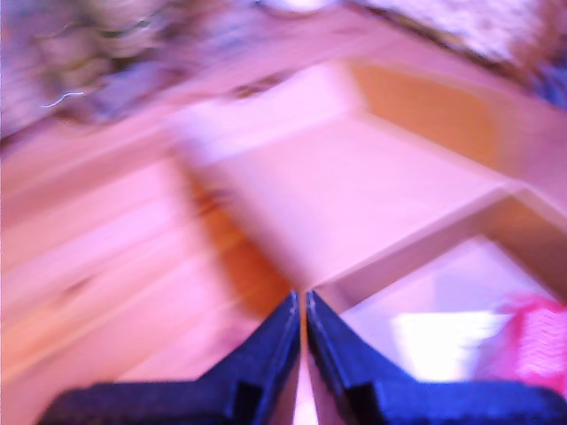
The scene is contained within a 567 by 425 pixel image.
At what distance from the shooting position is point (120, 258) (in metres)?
0.337

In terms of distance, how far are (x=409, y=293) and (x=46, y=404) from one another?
10.54 inches

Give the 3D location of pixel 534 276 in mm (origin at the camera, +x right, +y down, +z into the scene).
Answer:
(203, 50, 328)

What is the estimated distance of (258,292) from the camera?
12.53 inches

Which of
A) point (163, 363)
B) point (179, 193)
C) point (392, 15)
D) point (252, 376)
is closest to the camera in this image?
point (252, 376)

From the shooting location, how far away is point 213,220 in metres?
0.365

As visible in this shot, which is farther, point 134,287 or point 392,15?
point 392,15

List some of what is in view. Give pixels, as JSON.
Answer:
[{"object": "box", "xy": [425, 105]}, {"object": "carton", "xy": [345, 186]}]

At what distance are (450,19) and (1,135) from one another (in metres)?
0.583

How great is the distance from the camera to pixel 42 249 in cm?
34.1

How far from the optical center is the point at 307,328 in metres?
0.109

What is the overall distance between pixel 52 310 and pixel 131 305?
0.191ft

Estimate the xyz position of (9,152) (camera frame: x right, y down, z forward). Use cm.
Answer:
(-28.8, -6.6, 41.8)

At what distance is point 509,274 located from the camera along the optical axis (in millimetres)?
329

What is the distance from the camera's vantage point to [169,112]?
0.466m

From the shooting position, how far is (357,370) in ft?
0.262

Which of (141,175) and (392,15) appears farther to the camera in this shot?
(392,15)
